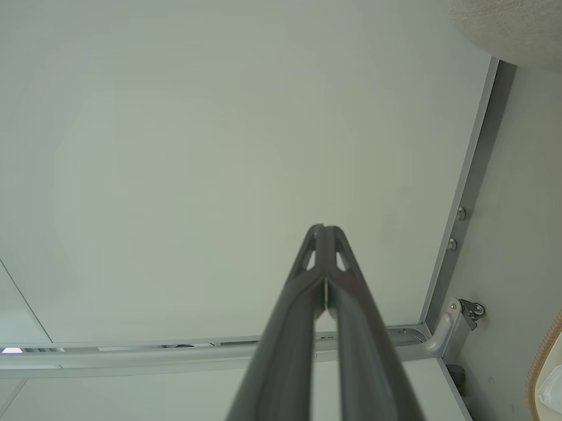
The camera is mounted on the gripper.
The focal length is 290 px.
Depth of point [500, 228] from the viewer?

Approximately 0.619 m.

For point [531, 180] and point [548, 33], which is farther from the camera?

Point [531, 180].

Depth reading at point [89, 112]?

Approximately 0.603 m.

How far does point [550, 225] lie from the point of view of this shot?

Approximately 0.477 m.

What's the depth to point [555, 203]?

Approximately 0.466 m.

